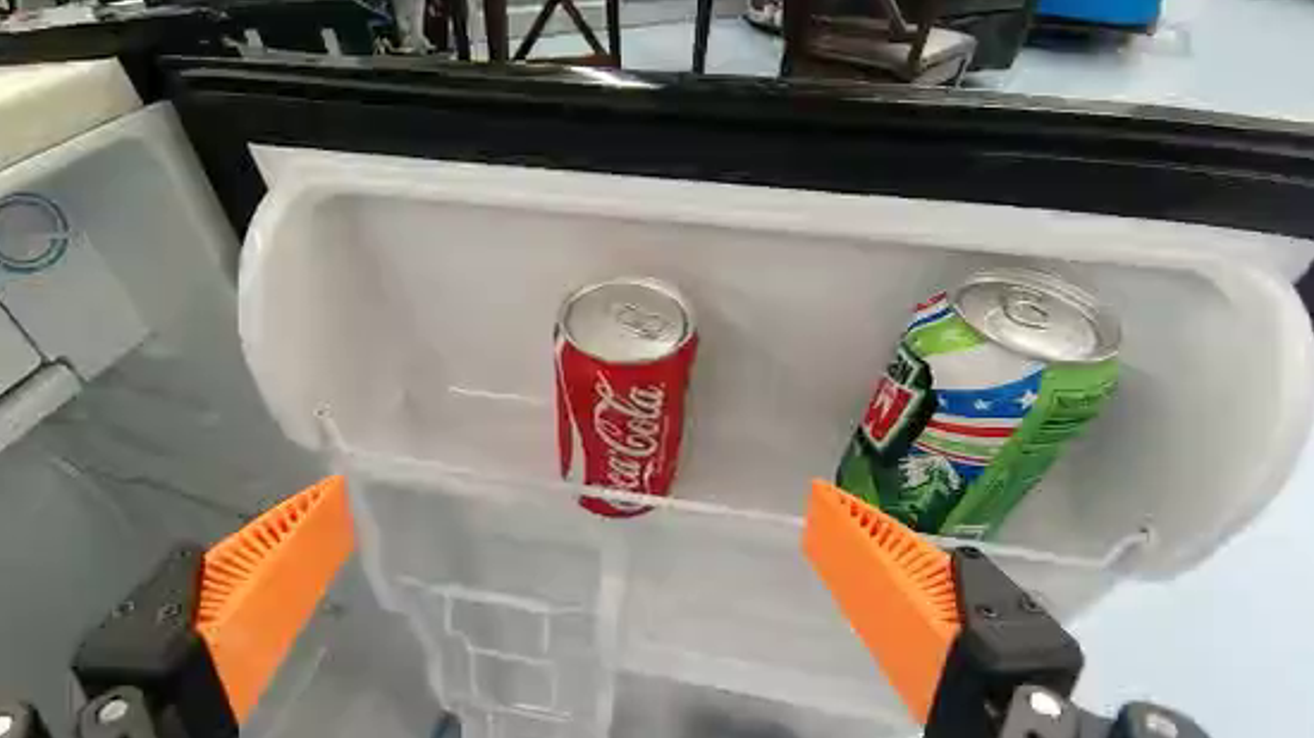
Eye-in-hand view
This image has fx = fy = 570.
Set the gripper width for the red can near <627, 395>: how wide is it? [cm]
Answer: 5.2
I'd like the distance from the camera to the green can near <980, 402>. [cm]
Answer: 19.0
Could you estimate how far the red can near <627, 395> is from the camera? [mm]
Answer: 213
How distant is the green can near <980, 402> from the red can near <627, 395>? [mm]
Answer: 119
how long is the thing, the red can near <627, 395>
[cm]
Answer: 9.1
